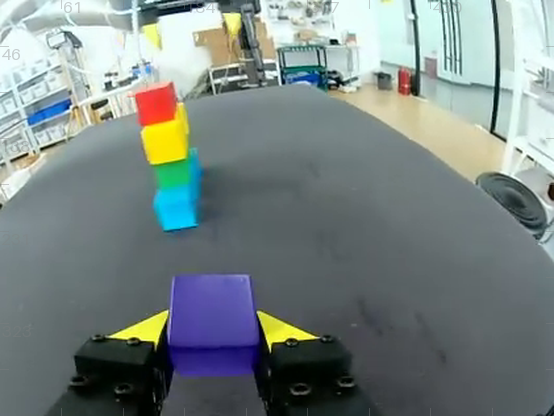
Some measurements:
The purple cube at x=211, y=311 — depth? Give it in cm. About 9.3 cm.
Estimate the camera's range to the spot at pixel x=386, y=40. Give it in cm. About 410.0 cm.
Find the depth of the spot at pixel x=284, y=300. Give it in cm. About 16.8 cm.
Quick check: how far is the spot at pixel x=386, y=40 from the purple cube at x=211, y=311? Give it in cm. About 545.4 cm.
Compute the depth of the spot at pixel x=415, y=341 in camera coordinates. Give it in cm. About 13.5 cm.
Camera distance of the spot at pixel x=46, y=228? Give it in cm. About 24.3 cm.
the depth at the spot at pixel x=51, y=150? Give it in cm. About 315.6 cm.
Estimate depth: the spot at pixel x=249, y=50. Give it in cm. About 231.7 cm.
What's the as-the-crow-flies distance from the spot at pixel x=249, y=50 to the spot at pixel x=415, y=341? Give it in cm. About 269.5 cm.
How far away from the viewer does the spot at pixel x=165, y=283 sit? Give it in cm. About 18.1 cm.
